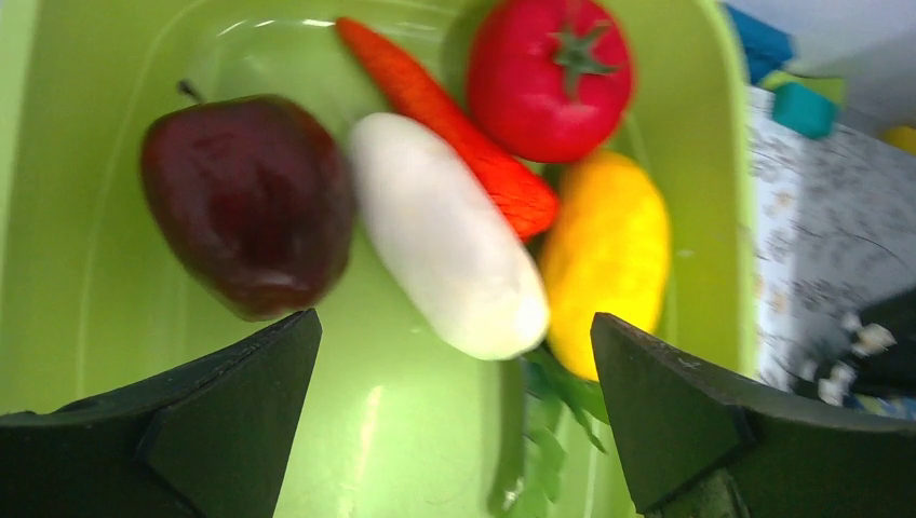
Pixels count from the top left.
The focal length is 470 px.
From the hand's current position, the red tomato is to the right.
The orange-red carrot lies to the gripper's right.
Along the gripper's pointing direction, the dark maroon apple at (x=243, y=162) lies ahead of the fingertips by 42 millimetres.
To be level with the orange-red carrot, the gripper must still advance 88 millimetres.
I need to move sideways to line up with the blue block at (x=806, y=110), and the move is 248 millimetres to the right.
Taken left-right from the claw, the dark maroon apple is located 70 millimetres to the left.
